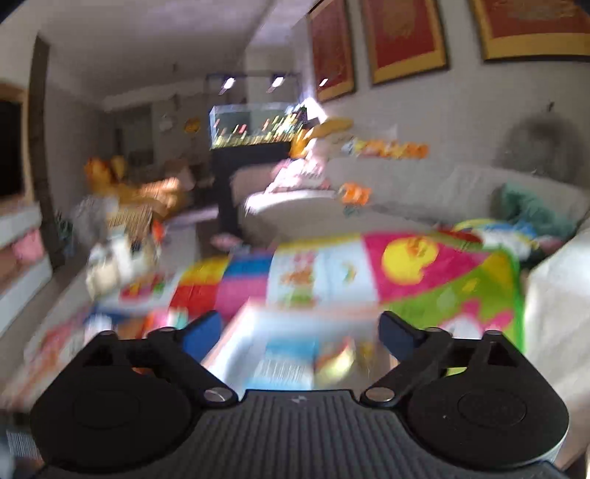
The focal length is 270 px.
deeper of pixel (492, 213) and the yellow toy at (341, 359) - Pixel (492, 213).
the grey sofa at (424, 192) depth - 45.2 inches.
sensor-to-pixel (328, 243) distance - 24.2 inches.
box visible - Yes.
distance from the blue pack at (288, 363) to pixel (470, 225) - 20.7 inches.
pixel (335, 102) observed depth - 82.0 inches.
